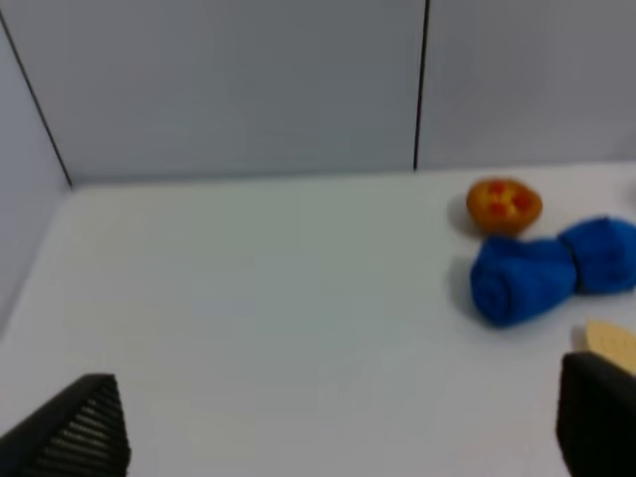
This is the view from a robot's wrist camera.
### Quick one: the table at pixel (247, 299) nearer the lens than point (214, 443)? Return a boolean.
false

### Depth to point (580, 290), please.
That's 54.6 centimeters.

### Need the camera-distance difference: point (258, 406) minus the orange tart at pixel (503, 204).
Looks like -10.7 centimeters.

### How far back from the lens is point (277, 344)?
The camera is 51.0 centimeters from point (277, 344).

